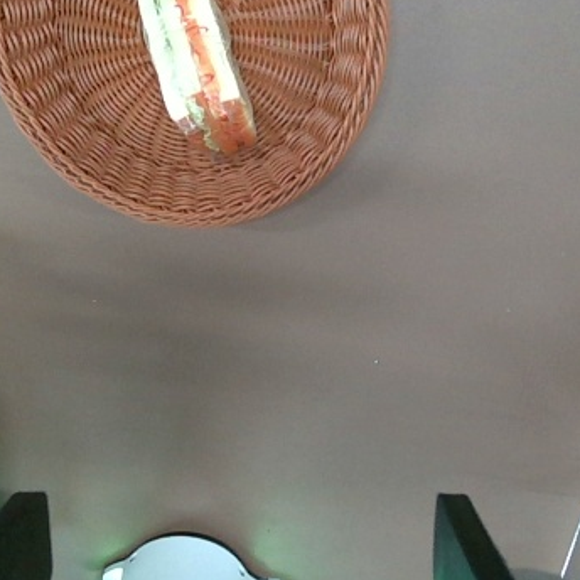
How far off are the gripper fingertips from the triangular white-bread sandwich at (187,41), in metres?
0.357 metres, roughly.
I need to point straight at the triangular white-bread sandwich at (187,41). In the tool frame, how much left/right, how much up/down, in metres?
You'd move 0.059 metres to the left and 0.173 metres up.
